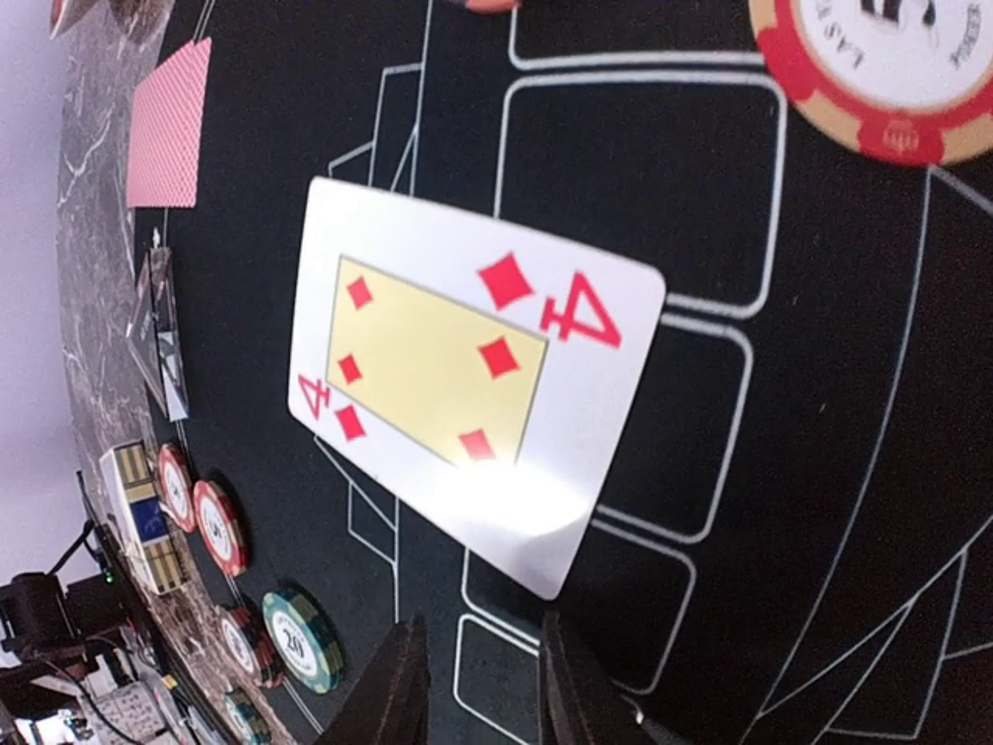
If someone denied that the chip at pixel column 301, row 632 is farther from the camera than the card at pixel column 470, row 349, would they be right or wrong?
Wrong
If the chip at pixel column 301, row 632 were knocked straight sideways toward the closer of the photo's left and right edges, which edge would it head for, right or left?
Left
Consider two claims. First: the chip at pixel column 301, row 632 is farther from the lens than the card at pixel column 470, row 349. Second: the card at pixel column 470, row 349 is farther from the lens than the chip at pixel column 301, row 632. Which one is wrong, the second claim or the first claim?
The second claim
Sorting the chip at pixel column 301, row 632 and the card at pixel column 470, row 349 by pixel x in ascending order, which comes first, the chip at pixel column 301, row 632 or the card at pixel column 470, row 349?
The chip
